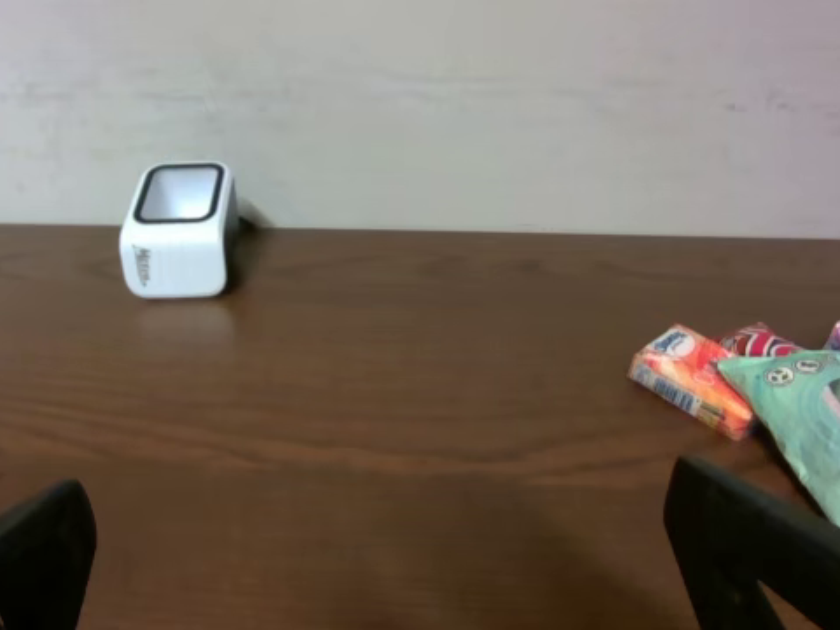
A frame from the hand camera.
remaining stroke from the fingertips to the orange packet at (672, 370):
23.9 cm
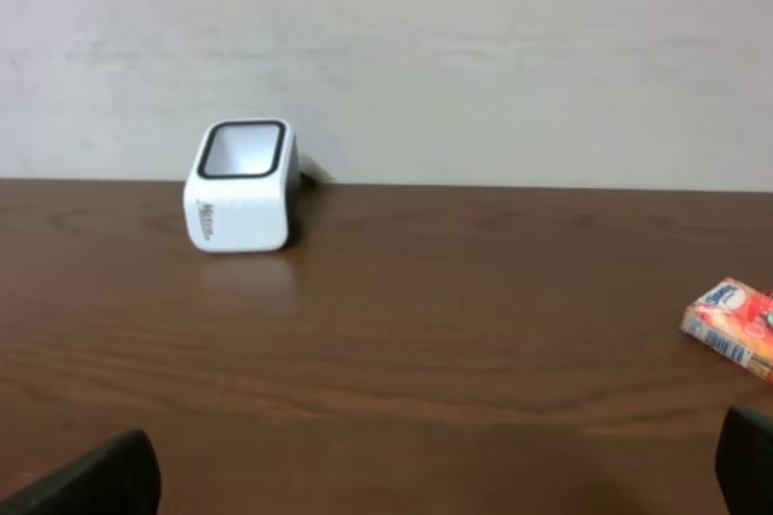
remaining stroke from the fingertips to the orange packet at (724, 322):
23.9 cm
